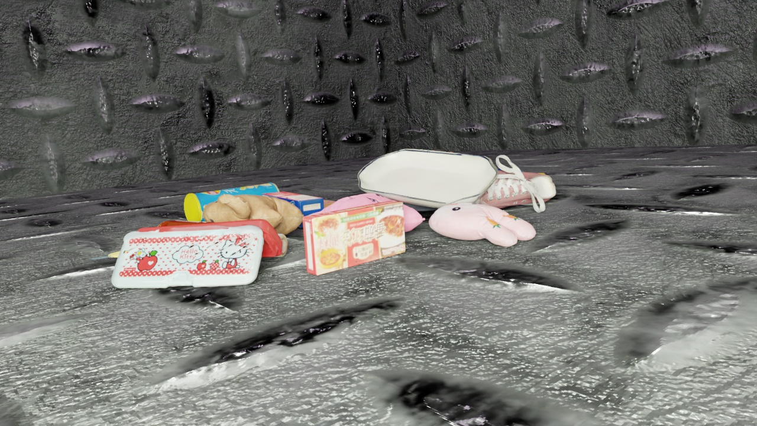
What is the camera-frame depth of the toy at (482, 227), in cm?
82.4
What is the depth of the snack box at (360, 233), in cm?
73.1
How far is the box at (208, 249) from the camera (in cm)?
72.7
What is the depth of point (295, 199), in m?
1.10
